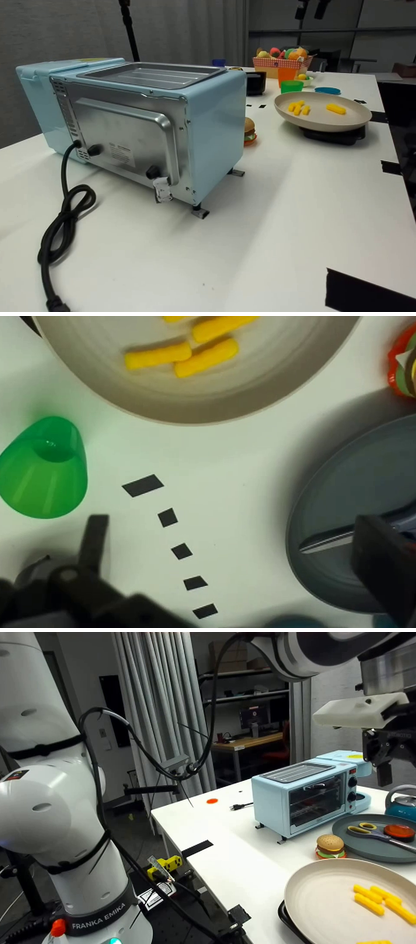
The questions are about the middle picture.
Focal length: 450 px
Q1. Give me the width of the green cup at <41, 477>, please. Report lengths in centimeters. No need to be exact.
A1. 9 cm

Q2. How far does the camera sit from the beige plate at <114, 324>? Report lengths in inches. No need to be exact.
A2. I'd say 14 in.

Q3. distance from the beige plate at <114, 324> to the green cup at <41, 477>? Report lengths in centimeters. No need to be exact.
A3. Approximately 14 cm.

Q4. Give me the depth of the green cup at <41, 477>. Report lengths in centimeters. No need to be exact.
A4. Roughly 38 cm from the viewpoint.

